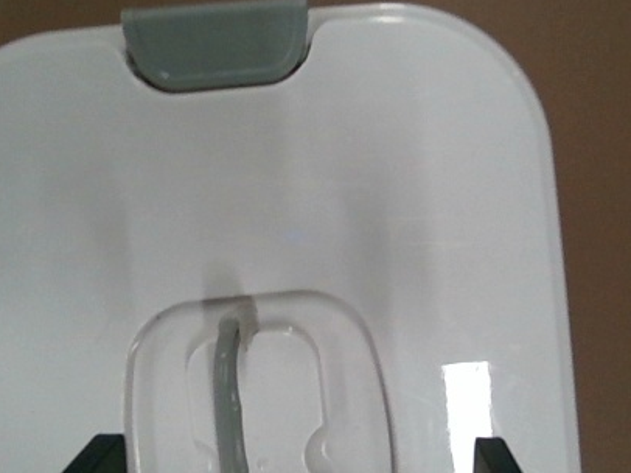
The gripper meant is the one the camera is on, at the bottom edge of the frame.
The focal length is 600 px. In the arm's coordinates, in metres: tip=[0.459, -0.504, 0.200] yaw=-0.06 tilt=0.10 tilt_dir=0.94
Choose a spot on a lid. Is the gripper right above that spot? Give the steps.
Lid: pixel (352, 212)
Going straight down, the gripper lands at: (301, 411)
Gap right in the image ≈ 0.021 m
Gap up in the image ≈ 0.072 m
Image right, in the arm's axes = (cos(yaw), sin(yaw)) = (cos(-0.06), sin(-0.06)) = (0.998, -0.060)
Image up, in the arm's axes = (-sin(yaw), cos(yaw)) = (0.060, 0.998)
Move = gap right · image right + gap up · image up = 0.021 · (0.998, -0.060) + 0.072 · (0.060, 0.998) = (0.025, 0.071) m
Goal = tip + move = (0.459, -0.504) + (0.025, 0.071) = (0.484, -0.433) m
Length of the move = √(0.025² + 0.071²) = 0.075 m
Lined up (within 0.02 m)? 0.075 ≥ 0.02, so no
